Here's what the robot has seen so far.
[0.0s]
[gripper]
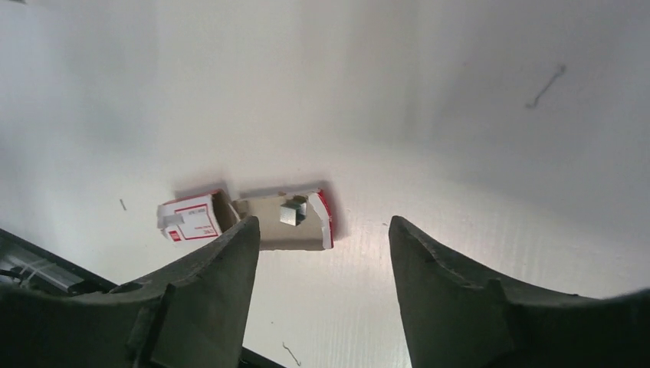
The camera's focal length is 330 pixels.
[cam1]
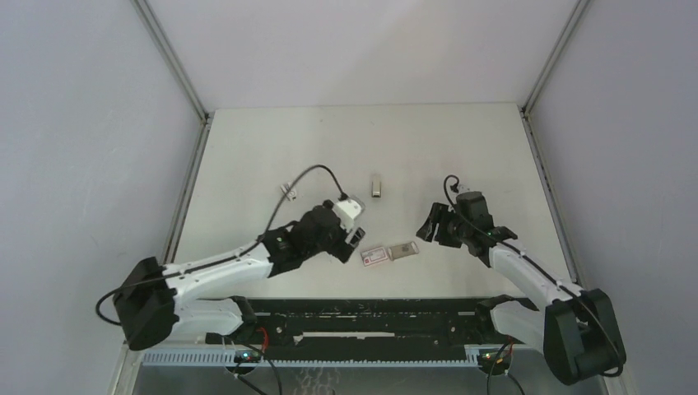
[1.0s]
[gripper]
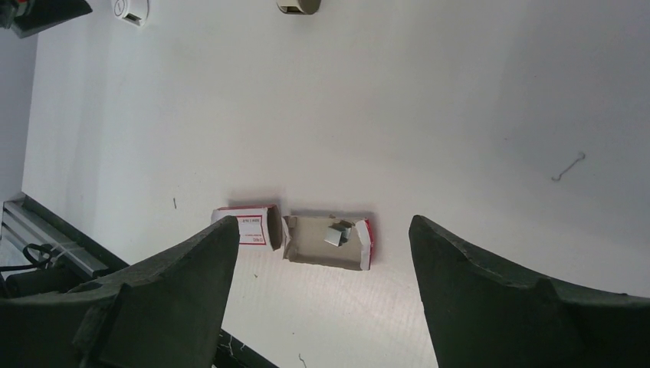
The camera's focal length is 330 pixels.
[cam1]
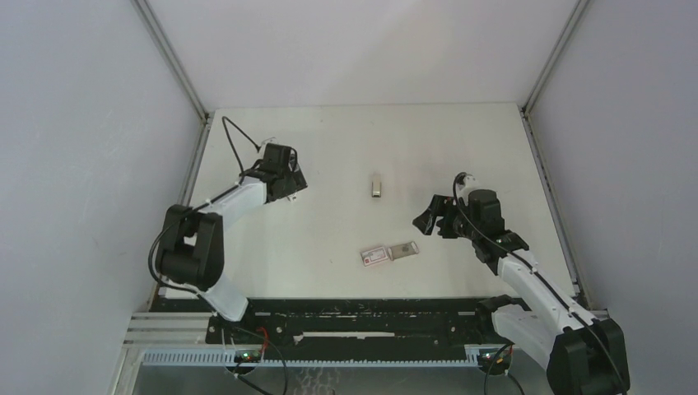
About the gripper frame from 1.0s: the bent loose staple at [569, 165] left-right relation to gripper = Right.
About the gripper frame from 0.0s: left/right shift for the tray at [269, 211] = Left by 3.9 centimetres.
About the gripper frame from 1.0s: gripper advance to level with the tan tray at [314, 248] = 4.8 centimetres.
